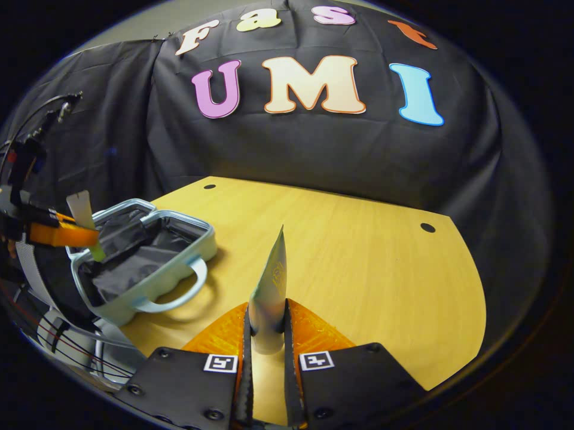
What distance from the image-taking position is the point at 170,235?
463 millimetres

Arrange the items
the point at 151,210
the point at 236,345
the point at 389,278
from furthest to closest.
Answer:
the point at 151,210, the point at 389,278, the point at 236,345

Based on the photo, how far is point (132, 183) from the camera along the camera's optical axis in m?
0.792

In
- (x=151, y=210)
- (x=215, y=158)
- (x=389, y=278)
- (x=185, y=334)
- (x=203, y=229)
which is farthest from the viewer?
(x=215, y=158)

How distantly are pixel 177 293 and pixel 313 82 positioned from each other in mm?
815

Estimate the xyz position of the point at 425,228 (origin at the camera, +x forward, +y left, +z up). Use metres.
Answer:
(0.494, -0.450, -0.044)

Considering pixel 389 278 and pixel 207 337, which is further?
pixel 389 278

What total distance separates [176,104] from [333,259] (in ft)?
3.427

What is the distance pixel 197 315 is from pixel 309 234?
1.096 ft

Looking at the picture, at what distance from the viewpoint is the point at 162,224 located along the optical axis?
18.50 inches

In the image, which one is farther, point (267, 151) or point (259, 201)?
point (267, 151)

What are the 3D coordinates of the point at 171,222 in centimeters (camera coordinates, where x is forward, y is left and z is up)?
(46.2, 32.2, -2.2)

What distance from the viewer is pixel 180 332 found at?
0.212 metres

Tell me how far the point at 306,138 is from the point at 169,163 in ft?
2.508

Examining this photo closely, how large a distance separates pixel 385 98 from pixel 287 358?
762 mm

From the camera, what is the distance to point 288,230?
49.4 centimetres

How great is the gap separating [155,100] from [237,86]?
554 millimetres

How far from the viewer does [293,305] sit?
12.6cm

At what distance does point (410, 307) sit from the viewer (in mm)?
257

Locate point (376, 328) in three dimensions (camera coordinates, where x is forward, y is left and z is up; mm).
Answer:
(230, -153, -204)

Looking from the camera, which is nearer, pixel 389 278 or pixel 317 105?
pixel 389 278

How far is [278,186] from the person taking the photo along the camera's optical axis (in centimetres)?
78.5

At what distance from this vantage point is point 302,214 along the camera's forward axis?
22.66 inches
